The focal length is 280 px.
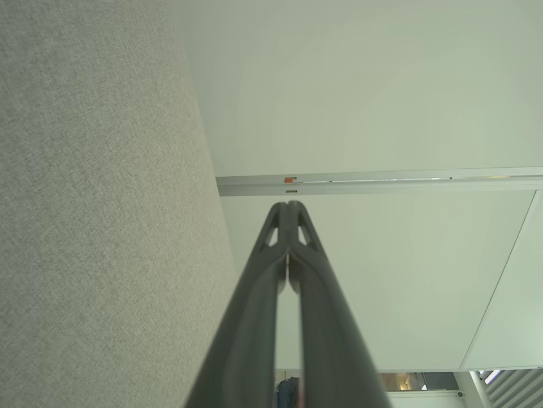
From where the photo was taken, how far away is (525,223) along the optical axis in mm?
822

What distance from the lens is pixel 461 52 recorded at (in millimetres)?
594

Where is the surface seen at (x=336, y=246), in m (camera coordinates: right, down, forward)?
(0.224, 0.145, 0.939)

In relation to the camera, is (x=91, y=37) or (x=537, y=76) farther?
(x=537, y=76)

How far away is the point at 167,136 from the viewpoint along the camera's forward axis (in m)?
0.298

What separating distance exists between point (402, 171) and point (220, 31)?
59.5 centimetres

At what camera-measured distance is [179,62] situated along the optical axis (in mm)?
331

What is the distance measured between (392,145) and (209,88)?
1.657 ft

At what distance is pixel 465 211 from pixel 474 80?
0.387 metres

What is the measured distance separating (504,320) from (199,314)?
1.259m

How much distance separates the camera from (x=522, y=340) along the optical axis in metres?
1.085

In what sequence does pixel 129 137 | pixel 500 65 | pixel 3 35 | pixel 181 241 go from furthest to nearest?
pixel 500 65 > pixel 181 241 > pixel 129 137 > pixel 3 35

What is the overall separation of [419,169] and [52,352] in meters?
0.829

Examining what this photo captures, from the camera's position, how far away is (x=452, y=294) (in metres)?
1.015

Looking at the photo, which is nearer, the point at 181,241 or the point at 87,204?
the point at 87,204

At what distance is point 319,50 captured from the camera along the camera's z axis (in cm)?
62.1

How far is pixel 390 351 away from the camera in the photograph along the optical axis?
1.178 metres

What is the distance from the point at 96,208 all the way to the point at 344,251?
2.806 ft

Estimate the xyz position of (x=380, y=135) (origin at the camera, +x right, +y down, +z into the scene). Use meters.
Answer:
(0.292, -0.182, 0.719)

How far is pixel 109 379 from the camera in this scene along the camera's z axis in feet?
0.700

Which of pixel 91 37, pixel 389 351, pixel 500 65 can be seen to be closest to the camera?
pixel 91 37

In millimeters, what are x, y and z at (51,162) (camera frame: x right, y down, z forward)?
(-132, -25, 163)

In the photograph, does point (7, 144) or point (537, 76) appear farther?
point (537, 76)
